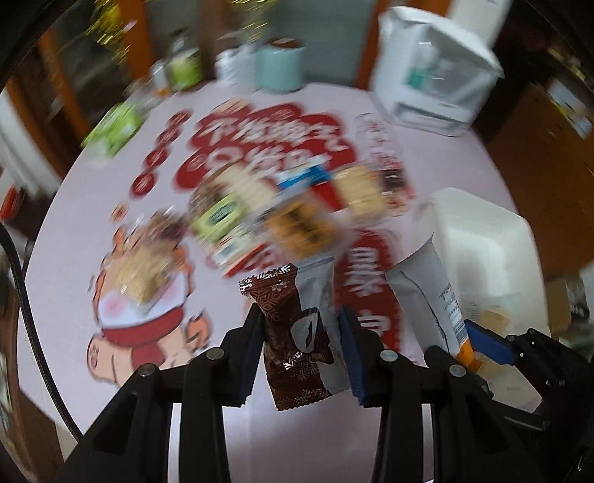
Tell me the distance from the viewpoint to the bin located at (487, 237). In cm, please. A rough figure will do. 35 cm
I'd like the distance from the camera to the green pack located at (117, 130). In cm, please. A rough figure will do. 38 cm
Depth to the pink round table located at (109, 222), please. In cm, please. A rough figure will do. 31 cm
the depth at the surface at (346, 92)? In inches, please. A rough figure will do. 21 in
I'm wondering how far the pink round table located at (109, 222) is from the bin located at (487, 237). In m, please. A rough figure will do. 0.69 m
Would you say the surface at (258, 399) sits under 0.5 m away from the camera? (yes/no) Yes
